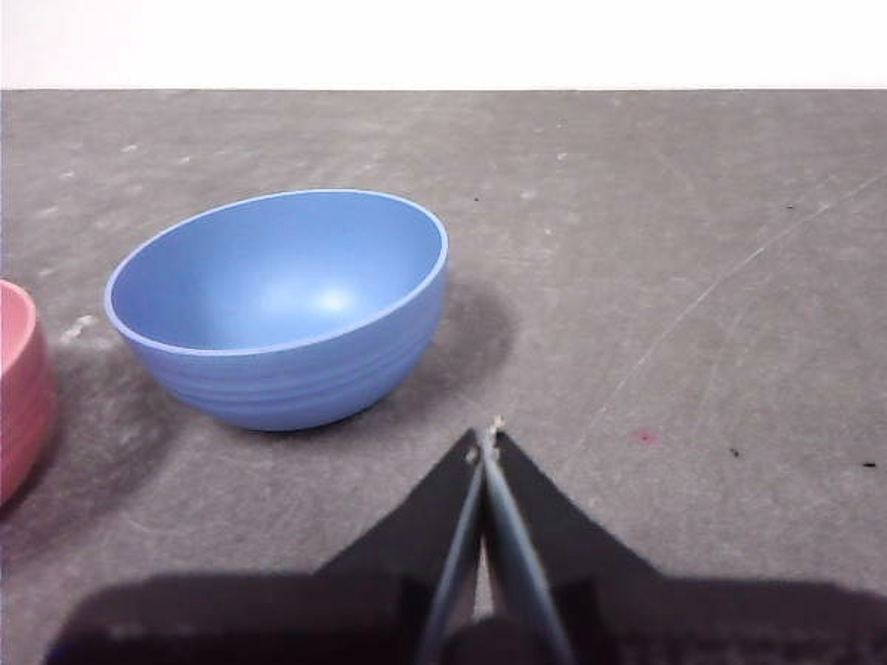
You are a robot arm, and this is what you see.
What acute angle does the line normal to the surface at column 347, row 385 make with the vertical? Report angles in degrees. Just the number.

73

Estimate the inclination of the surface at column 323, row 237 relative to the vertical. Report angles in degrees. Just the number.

19

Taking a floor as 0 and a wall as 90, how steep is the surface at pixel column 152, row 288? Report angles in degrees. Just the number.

74

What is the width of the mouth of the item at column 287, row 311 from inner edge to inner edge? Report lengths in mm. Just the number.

143

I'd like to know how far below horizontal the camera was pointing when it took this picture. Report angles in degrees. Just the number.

35

